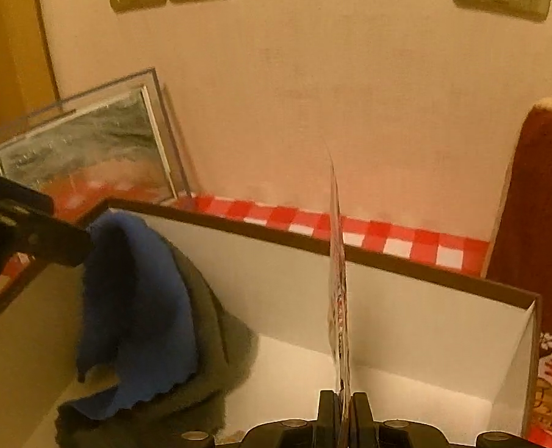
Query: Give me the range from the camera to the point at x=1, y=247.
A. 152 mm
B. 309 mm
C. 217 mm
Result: A.
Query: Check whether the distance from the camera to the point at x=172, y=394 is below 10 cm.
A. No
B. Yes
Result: A.
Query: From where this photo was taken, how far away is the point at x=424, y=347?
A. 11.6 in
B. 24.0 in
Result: A.
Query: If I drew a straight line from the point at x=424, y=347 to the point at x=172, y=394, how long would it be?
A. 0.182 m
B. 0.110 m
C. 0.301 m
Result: A.
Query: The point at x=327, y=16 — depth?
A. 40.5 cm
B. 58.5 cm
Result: A.
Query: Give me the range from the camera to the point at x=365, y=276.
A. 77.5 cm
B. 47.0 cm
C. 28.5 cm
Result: C.
